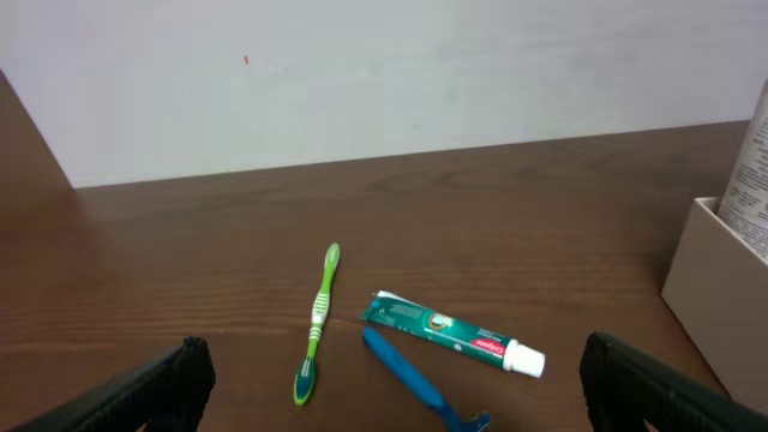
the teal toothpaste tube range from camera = 32 cm
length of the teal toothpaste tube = 14 cm
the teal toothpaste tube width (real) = 2 cm
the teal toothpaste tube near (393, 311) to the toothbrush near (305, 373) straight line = 8 cm
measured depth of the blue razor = 28 cm
